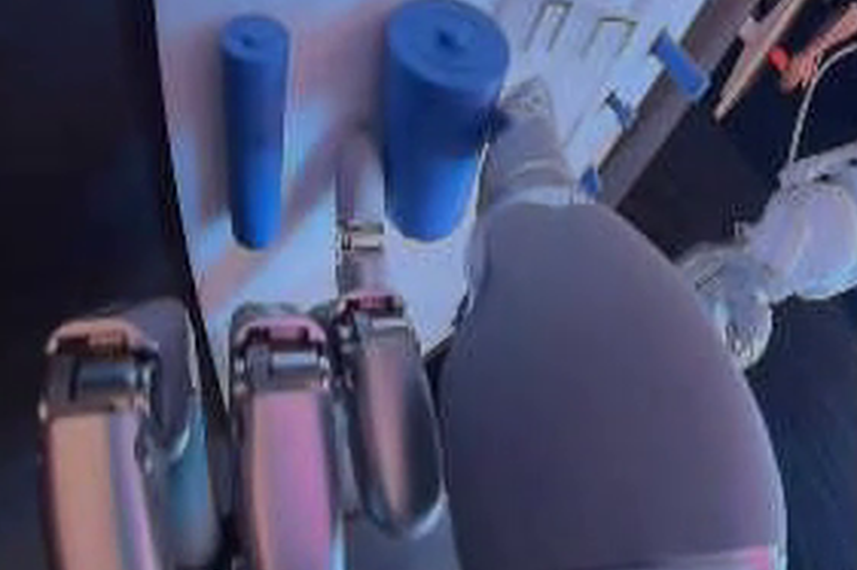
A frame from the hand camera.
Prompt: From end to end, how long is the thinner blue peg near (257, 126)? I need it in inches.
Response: 1.9

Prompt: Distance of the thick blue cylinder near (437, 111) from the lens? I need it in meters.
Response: 0.105

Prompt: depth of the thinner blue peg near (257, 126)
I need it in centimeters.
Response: 8.0

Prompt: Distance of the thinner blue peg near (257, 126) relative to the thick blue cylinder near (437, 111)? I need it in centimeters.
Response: 4.6

